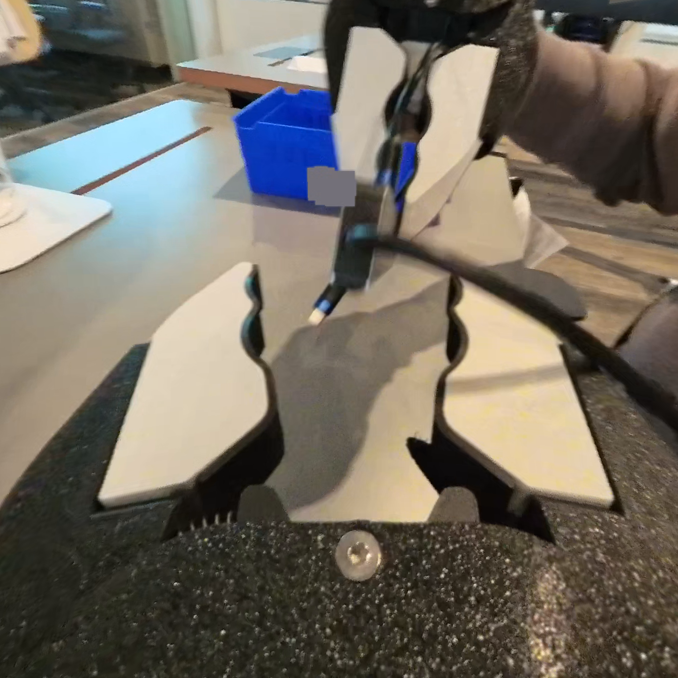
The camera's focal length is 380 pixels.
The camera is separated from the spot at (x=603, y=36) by 6 ft.
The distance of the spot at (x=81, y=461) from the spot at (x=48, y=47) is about 12 ft.
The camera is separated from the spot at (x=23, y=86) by 9 ft.
